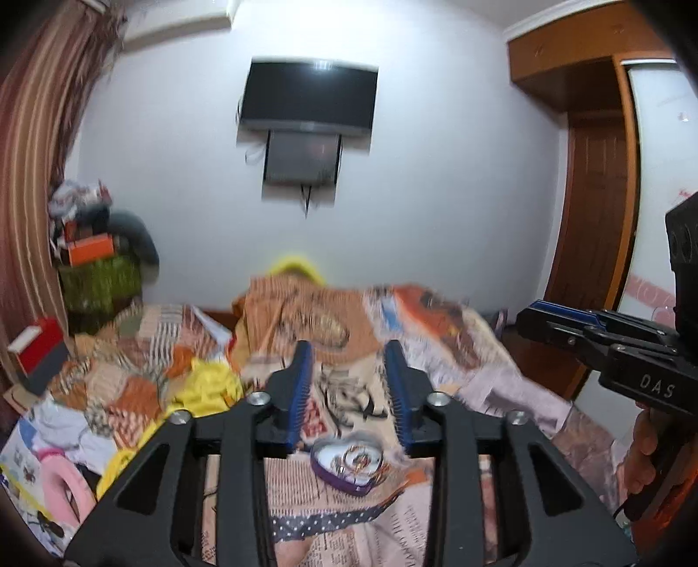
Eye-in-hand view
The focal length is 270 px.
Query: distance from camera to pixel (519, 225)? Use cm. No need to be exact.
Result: approx. 176 centimeters
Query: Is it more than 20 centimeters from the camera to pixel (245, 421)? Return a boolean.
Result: false
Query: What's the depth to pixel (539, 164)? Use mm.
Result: approx. 1620 millimeters
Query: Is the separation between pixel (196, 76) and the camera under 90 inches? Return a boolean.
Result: true
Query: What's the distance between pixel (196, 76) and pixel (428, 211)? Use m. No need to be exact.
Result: approx. 1.72 meters
